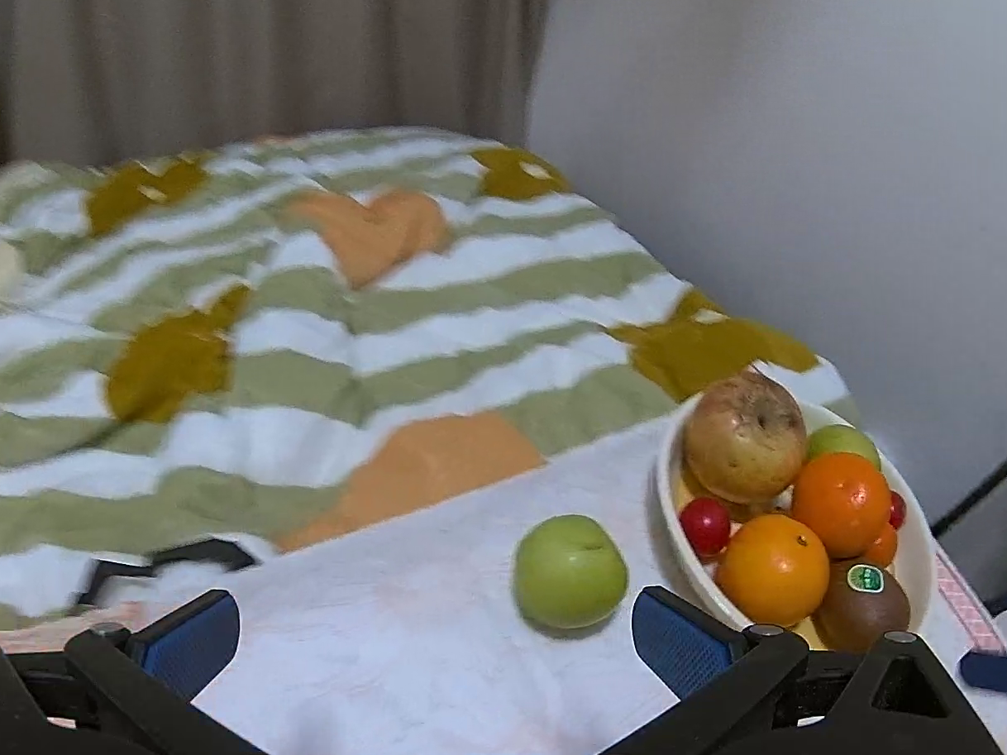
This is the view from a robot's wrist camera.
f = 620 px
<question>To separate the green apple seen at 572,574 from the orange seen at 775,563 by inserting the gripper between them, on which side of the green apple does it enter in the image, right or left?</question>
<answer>right</answer>
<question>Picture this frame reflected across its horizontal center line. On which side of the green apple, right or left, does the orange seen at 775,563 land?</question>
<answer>right</answer>
